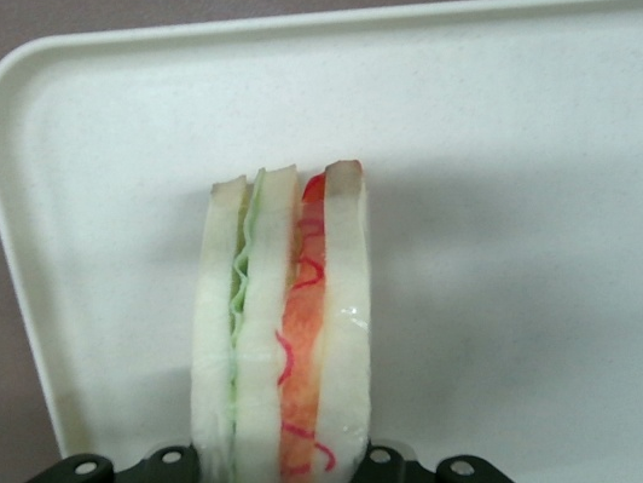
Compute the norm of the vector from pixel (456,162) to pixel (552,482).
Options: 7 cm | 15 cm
15 cm

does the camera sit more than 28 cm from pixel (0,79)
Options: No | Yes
No

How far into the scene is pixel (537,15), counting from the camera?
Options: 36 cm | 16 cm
16 cm

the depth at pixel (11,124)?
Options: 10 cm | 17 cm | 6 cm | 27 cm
17 cm

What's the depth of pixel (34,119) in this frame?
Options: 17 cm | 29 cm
17 cm

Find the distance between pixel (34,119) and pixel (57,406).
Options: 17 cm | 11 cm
11 cm

